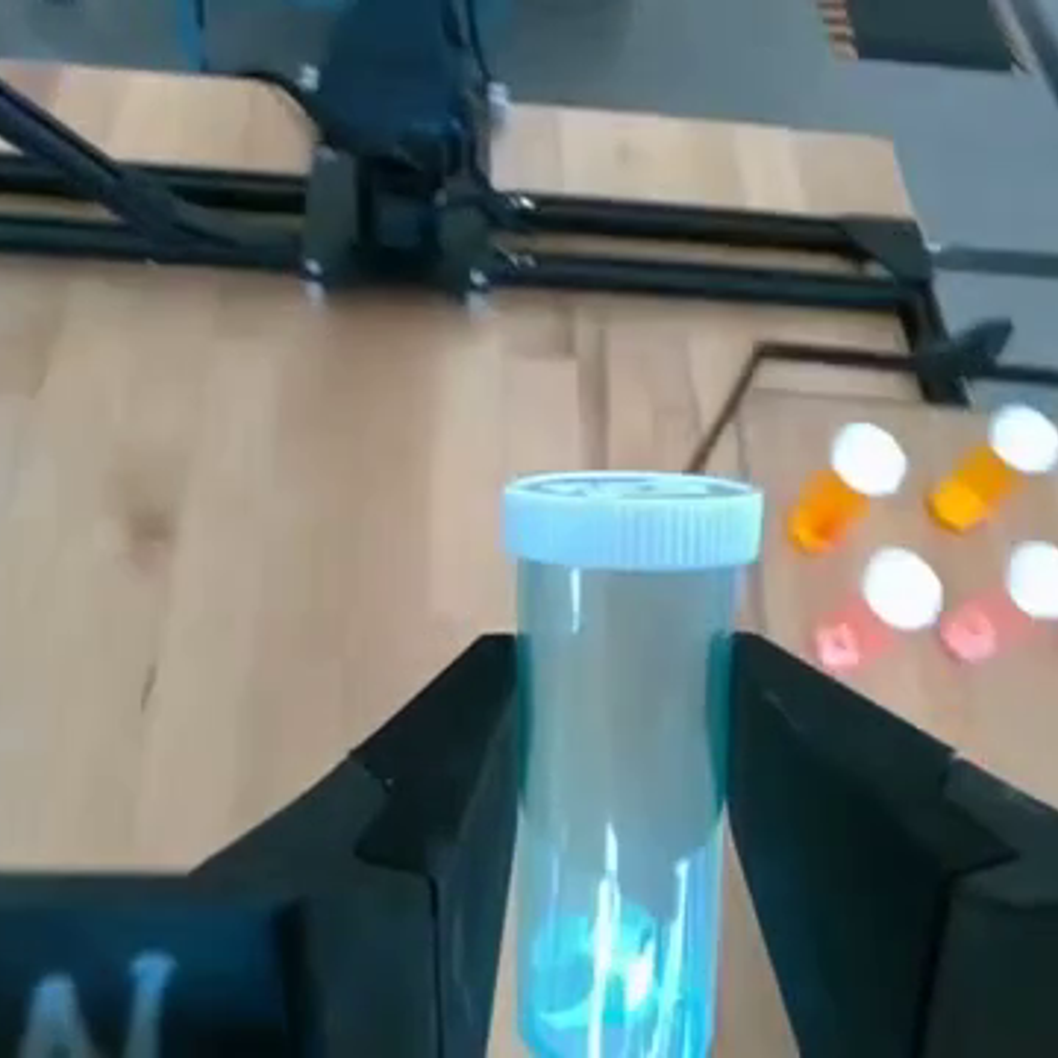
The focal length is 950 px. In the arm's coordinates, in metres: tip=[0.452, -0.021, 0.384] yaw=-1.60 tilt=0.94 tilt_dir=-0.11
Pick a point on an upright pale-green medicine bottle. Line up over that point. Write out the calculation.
Upright pale-green medicine bottle: pixel (627, 747)
Going straight down, the gripper lands at: (602, 682)
Offset right in the picture ≈ 0.000 m
Offset up in the picture ≈ -0.012 m
Picture right, in the arm's axes = (cos(yaw), sin(yaw)) = (cos(-1.60), sin(-1.60)) = (-0.029, -1.000)
Picture up, in the arm's axes = (-sin(yaw), cos(yaw)) = (1.000, -0.029)
Move = offset right × picture right + offset up × picture up = 0.000 × (-0.029, -1.000) + (-0.012) × (1.000, -0.029) = (-0.012, 0.000) m
Goal = tip + move = (0.452, -0.021) + (-0.012, 0.000) = (0.440, -0.021) m
Distance to move = √((-0.012)² + 0.000²) = 0.012 m
Already lined up (within 0.02 m)? 0.012 < 0.02, so yes
